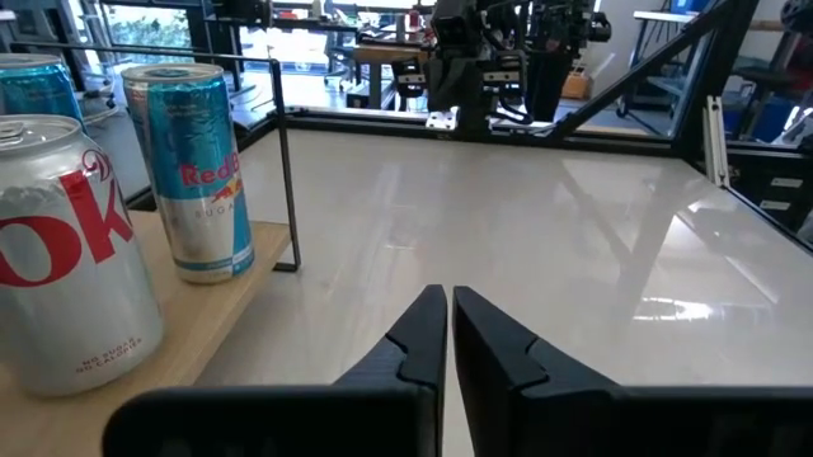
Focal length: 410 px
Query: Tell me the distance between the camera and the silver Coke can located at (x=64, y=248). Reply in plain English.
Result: From the look of it, the silver Coke can located at (x=64, y=248) is 165 millimetres from the camera.
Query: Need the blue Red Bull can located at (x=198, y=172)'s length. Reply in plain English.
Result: The estimated length of the blue Red Bull can located at (x=198, y=172) is 140 millimetres.
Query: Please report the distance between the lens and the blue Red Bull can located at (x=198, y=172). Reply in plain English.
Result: The camera sees the blue Red Bull can located at (x=198, y=172) at a depth of 241 millimetres.
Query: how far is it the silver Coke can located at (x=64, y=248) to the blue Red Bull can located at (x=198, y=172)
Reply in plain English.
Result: Measured in 3D, the distance from the silver Coke can located at (x=64, y=248) to the blue Red Bull can located at (x=198, y=172) is 88 millimetres.
